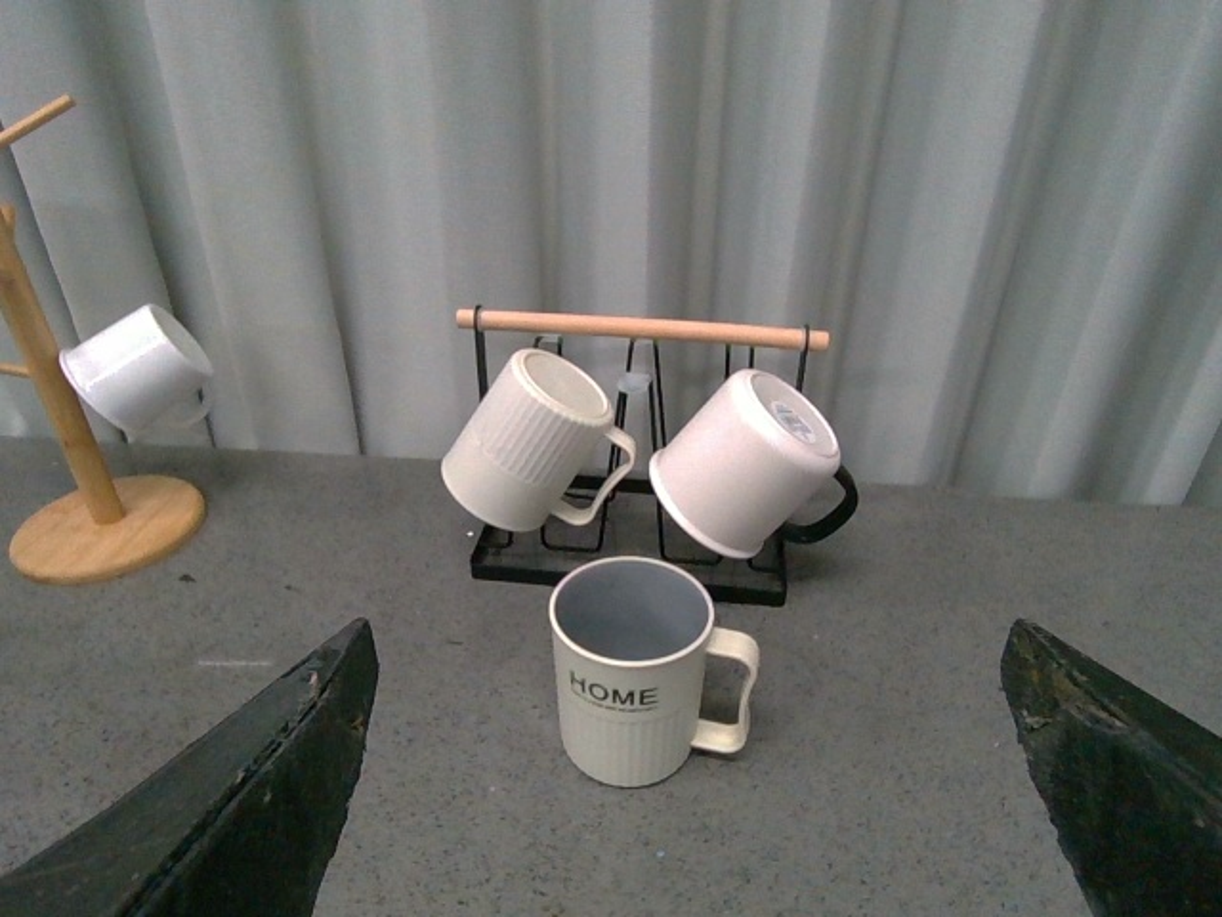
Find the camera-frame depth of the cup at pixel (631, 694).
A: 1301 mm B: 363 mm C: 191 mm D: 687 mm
B
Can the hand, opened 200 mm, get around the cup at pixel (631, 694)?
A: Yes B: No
A
